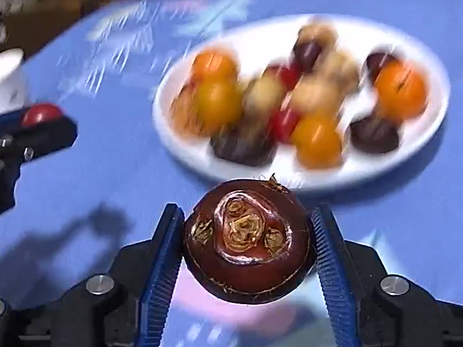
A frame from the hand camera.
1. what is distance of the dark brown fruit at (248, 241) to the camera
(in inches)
4.2 in
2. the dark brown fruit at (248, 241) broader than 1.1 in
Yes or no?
Yes
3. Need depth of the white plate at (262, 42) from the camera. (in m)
0.420 m
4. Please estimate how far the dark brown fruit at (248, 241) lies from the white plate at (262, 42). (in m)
0.337 m
